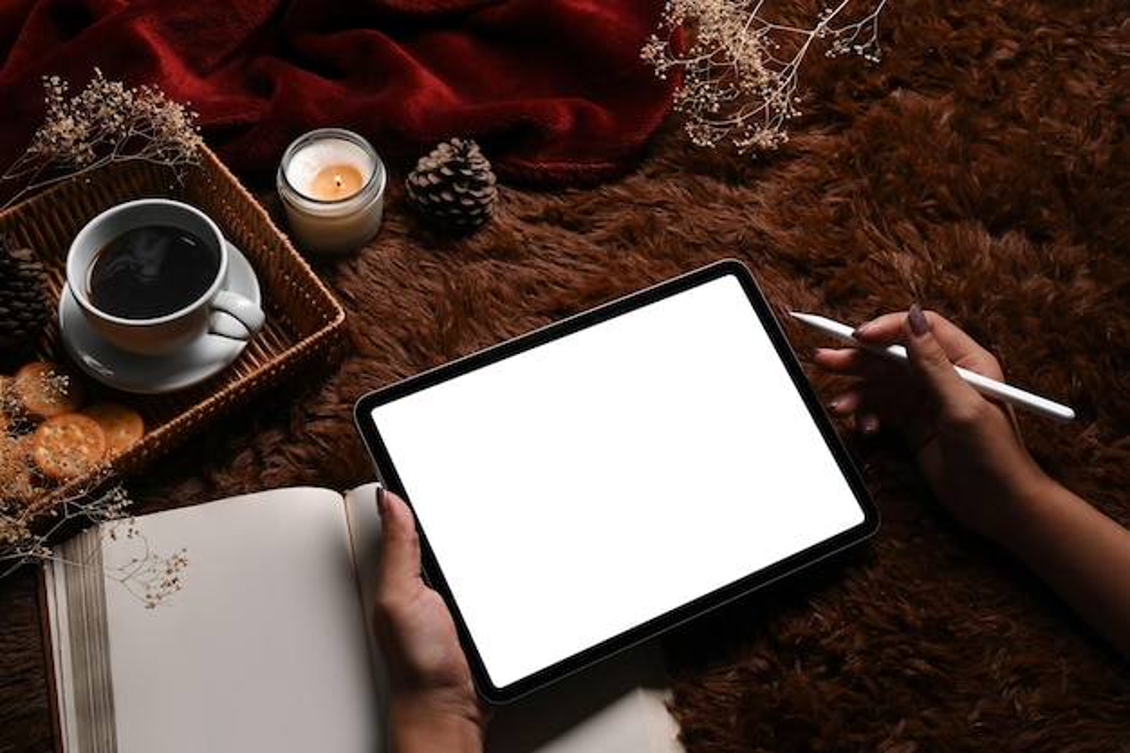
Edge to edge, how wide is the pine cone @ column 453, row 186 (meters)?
0.055 meters.
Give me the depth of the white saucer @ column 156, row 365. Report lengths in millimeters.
1042 millimeters.
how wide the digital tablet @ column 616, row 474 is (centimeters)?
24.5 centimeters.
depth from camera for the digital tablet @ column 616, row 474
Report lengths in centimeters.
102.9 centimeters.
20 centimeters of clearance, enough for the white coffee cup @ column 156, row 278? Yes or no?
Yes.
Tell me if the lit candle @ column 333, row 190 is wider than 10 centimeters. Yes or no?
No.
